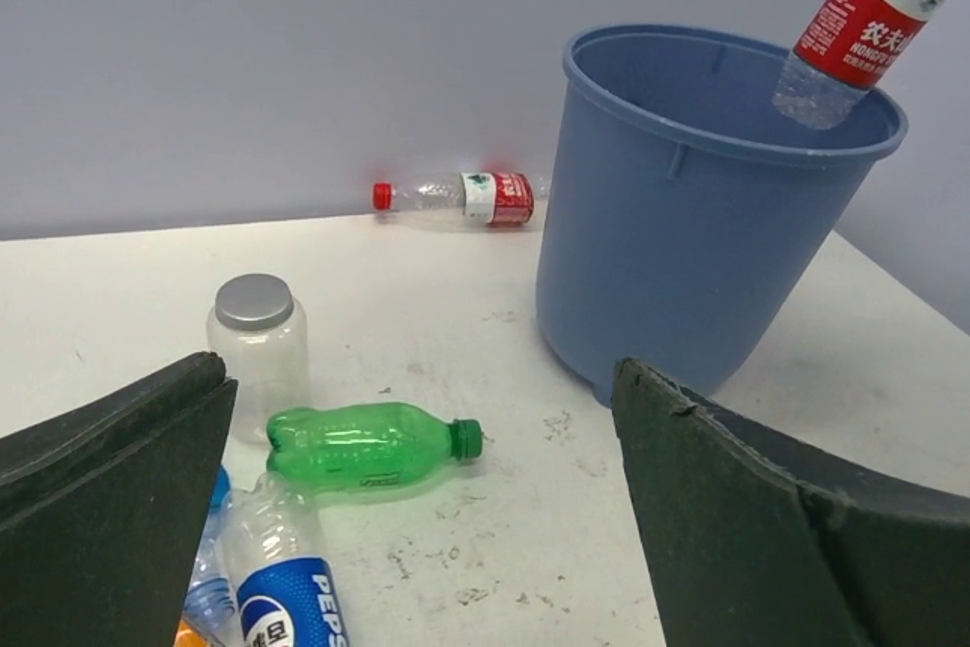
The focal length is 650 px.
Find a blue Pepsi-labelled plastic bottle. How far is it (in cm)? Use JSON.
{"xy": [280, 587], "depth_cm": 37.4}
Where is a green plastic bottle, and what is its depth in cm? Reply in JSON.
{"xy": [364, 449], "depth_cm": 46.7}
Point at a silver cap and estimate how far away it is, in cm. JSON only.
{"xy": [254, 300], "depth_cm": 45.8}
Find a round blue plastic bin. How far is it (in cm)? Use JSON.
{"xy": [692, 226], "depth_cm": 43.8}
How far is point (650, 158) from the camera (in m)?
0.42
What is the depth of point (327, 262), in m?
0.70
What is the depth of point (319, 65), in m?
0.67
